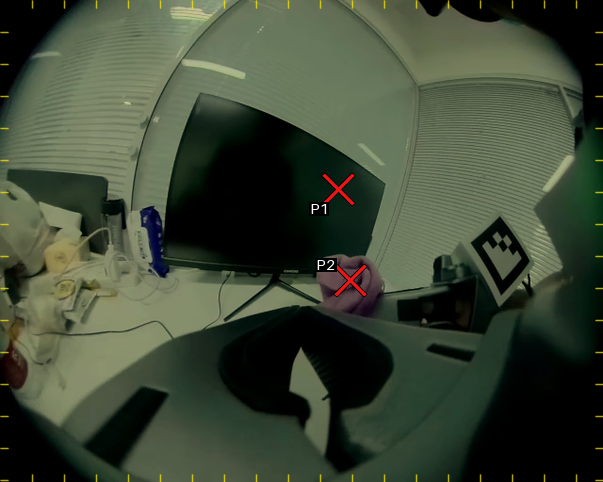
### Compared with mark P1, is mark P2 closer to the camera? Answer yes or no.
Yes.

